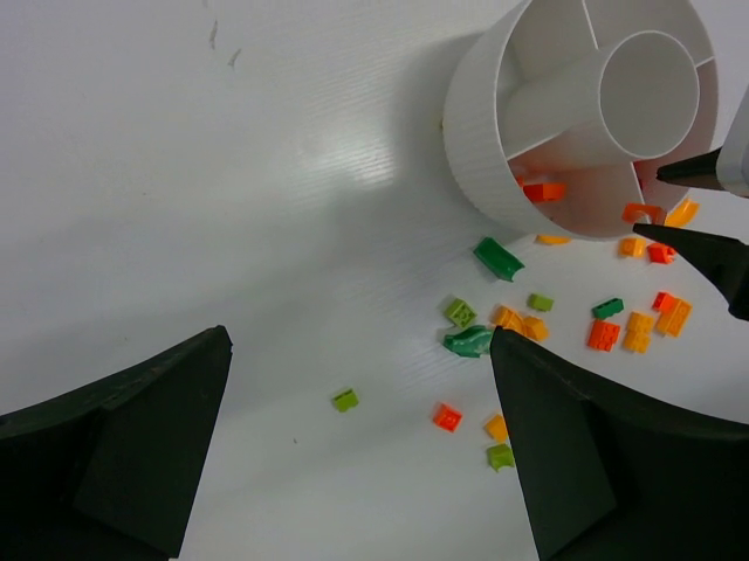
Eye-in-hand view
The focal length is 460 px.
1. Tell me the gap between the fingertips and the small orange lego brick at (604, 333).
29.6 cm.
